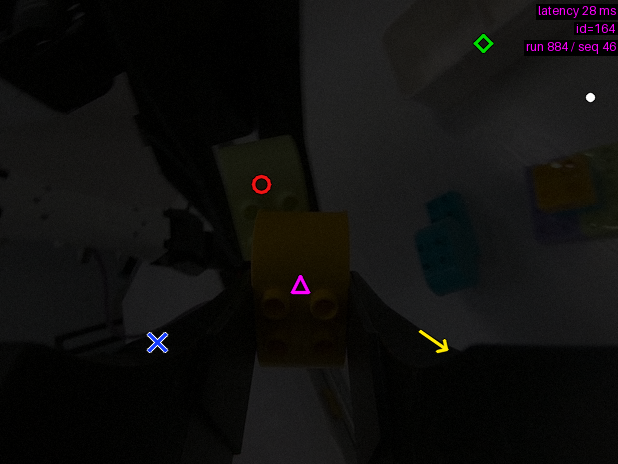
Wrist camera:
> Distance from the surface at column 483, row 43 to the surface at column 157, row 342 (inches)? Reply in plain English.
I get 13.4 inches.
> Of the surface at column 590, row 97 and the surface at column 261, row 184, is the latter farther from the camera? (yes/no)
No
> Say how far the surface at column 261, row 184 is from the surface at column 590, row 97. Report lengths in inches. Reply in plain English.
Roughly 11.4 inches in a straight line.
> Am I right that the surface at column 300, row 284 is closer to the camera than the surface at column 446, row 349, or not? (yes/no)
No
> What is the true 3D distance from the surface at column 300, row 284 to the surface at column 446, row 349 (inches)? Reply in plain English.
Close to 2.3 inches.
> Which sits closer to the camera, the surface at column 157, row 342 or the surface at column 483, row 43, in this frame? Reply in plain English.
The surface at column 157, row 342 is nearer.
